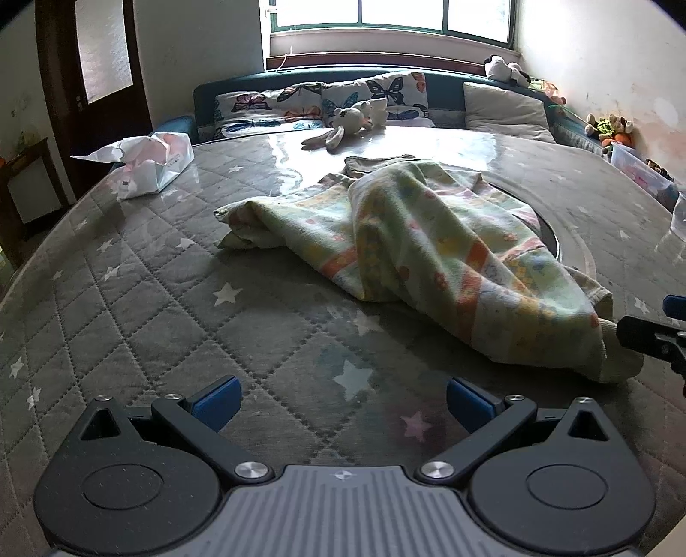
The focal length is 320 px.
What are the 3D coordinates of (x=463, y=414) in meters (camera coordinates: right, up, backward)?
(0.049, -0.047, -0.121)

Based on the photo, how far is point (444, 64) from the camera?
1663 mm

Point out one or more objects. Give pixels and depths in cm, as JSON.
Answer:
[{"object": "toy bunny", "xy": [343, 124], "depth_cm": 48.0}, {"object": "tissue pack", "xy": [152, 165], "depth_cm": 35.2}, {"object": "desk", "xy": [150, 309], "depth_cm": 22.1}]

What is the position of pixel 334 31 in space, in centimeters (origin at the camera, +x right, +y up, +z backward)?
(-8.2, 196.1, -169.3)

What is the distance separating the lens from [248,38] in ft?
4.257

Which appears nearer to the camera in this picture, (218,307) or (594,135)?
(218,307)

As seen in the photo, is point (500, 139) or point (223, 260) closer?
point (223, 260)

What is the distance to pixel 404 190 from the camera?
21.1cm

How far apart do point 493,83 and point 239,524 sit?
223.1 cm

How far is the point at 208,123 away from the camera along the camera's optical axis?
1470mm

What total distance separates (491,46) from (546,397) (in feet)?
9.676

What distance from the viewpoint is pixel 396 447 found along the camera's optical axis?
15.1 centimetres

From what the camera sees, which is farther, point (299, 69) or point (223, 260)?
point (299, 69)

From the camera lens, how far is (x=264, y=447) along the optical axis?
15.1 cm

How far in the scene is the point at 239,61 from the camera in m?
1.381

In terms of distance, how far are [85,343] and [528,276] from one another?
1.121 feet

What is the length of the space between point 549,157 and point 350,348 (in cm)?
59.5

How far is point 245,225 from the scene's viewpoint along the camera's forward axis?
0.257 m
